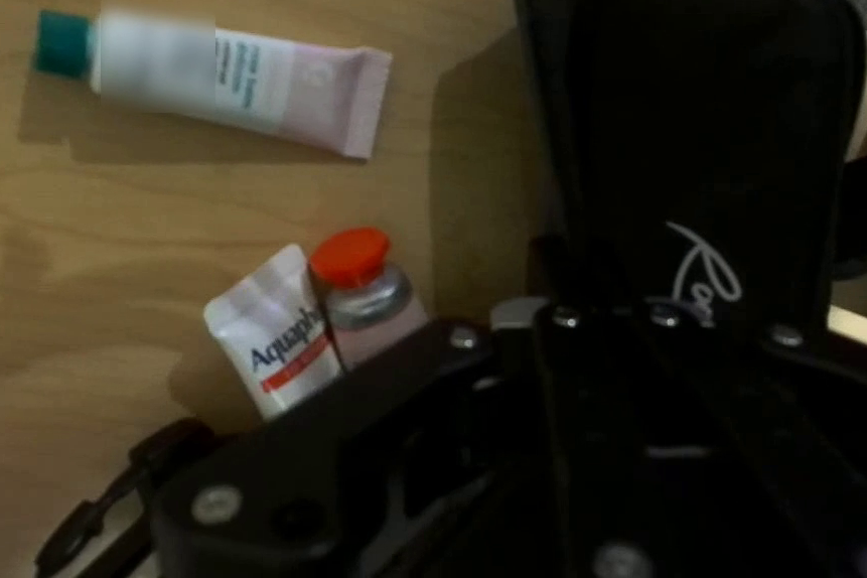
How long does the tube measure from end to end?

Maybe 0.067 meters.

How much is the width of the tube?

The tube: about 0.018 meters.

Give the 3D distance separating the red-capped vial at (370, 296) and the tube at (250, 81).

It's about 0.052 meters.

